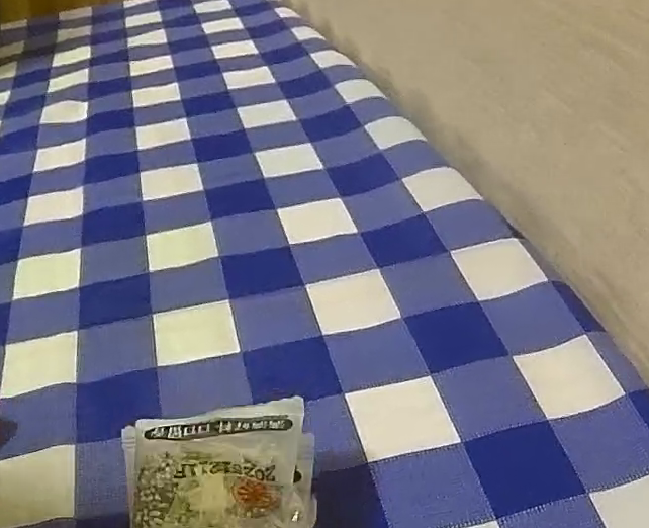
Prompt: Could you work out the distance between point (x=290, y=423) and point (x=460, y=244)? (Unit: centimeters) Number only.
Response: 14.4

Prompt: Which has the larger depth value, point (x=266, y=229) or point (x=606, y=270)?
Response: point (x=266, y=229)

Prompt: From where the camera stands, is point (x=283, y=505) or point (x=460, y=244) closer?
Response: point (x=283, y=505)

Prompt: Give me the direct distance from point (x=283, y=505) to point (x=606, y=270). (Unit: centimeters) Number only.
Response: 15.4

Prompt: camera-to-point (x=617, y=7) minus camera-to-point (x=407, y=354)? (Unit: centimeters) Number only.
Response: -3.1

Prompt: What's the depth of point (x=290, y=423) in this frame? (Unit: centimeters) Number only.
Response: 15.6

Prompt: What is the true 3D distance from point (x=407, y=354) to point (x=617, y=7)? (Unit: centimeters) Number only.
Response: 12.7

